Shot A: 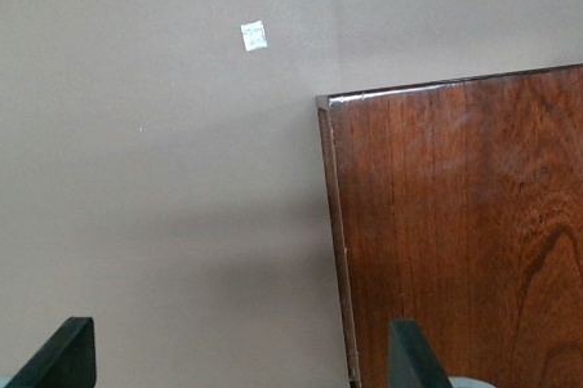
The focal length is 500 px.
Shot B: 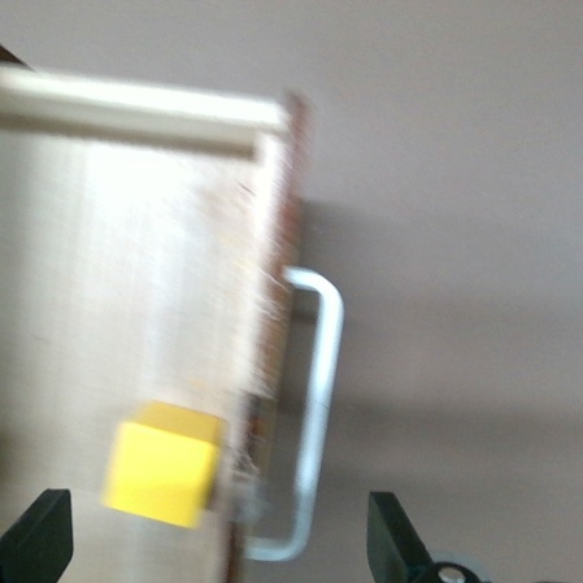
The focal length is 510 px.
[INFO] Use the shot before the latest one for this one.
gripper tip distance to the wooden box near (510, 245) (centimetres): 26.5
